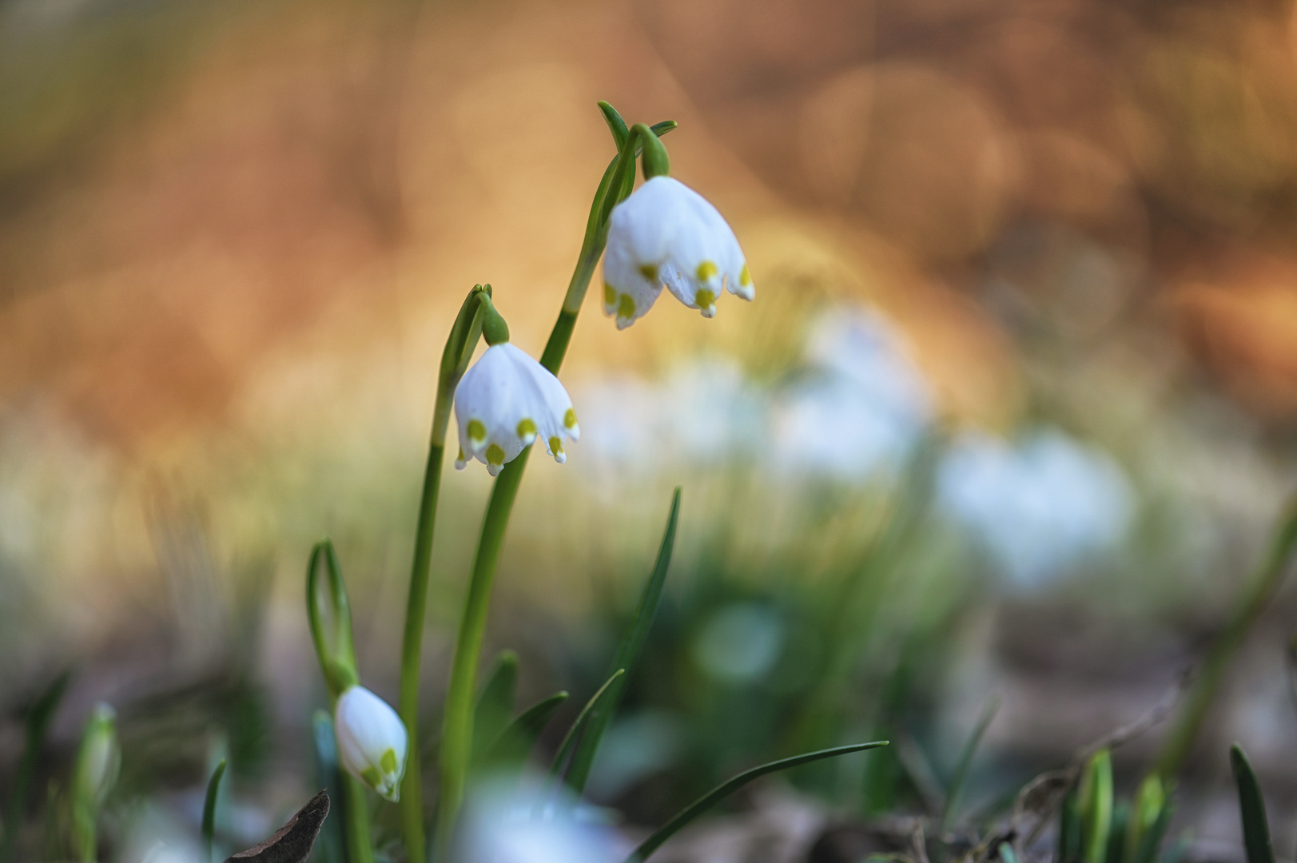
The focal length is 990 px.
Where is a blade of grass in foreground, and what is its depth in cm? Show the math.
Position in the image: (626, 654)
Edges: (574, 792), (678, 488)
Apparent span = √((678 − 574)² + (792 − 488)²) = 321 px
Real span ≈ 5.0 cm
Distance from the camera = focal length × real span ÷ apparent span = 990 × 5.0 ÷ 321 = 15.4 cm
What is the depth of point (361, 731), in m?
0.133
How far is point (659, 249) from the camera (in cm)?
12.4
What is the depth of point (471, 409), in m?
0.125
